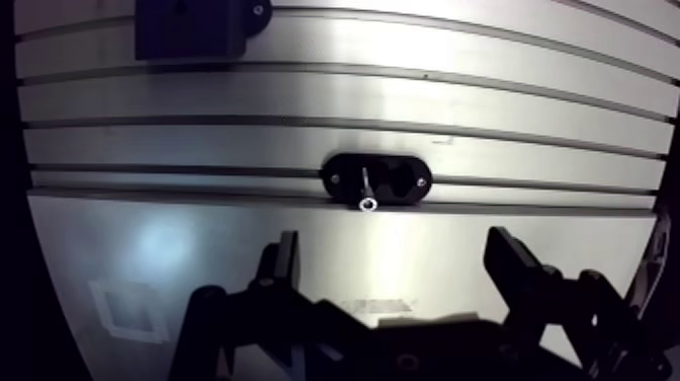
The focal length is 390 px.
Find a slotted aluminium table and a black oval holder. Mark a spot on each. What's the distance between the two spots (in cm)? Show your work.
Slotted aluminium table: at (506, 110), depth ~ 34.4 cm
Black oval holder: at (376, 180), depth ~ 35.6 cm
Offset in the image plane ~ 14.6 cm
Depth offset = 35.6 - 34.4 = 1.2 cm
Straight-line distance = sqrt(offset in the image plane**2 + depth offset**2) = sqrt(14.6**2 + 1.2**2) = 14.6 cm
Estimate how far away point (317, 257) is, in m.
0.393
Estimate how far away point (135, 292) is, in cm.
40.6
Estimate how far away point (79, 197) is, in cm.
36.1
